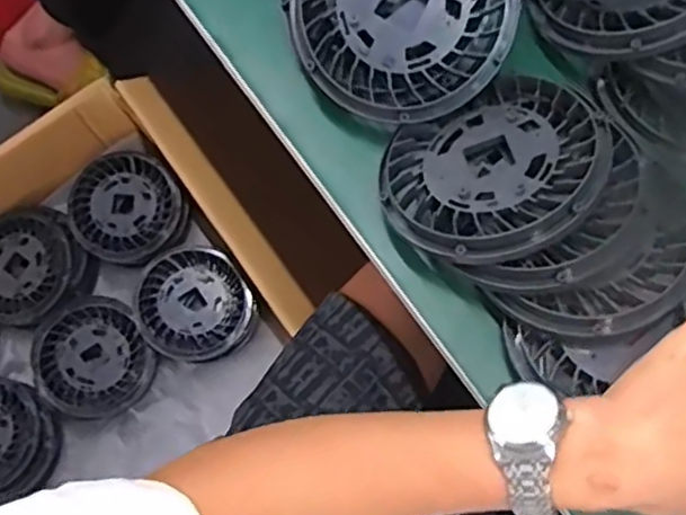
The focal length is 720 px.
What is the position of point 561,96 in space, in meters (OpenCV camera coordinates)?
(0.129, -0.094, 0.425)

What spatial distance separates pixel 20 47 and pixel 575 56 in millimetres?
1089

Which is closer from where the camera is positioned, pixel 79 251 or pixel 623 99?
pixel 623 99

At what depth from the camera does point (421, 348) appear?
1.872 feet

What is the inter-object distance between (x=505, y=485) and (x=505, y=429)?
2.7cm

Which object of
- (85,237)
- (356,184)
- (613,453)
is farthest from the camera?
(85,237)

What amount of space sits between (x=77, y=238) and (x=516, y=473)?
0.722m

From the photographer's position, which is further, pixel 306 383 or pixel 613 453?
pixel 306 383

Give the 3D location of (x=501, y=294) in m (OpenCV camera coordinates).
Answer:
(0.090, 0.021, 0.401)

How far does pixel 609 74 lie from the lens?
0.457 m

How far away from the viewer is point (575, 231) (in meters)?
0.401

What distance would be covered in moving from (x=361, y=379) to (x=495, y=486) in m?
0.226

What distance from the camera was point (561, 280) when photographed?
0.389 meters

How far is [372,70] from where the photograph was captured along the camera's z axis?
1.472 ft

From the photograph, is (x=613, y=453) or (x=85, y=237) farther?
(x=85, y=237)

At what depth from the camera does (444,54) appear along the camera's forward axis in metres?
0.440

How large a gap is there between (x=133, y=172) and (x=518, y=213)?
63.2 centimetres

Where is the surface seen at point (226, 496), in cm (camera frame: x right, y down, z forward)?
(-6.0, 12.3, 36.6)

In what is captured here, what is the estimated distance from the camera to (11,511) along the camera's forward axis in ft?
1.179

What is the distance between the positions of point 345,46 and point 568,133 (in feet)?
0.472

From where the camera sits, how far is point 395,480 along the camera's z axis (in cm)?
36.1

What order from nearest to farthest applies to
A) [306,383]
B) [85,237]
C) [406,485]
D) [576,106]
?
[406,485] → [576,106] → [306,383] → [85,237]

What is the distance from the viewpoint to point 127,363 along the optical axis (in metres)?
0.861
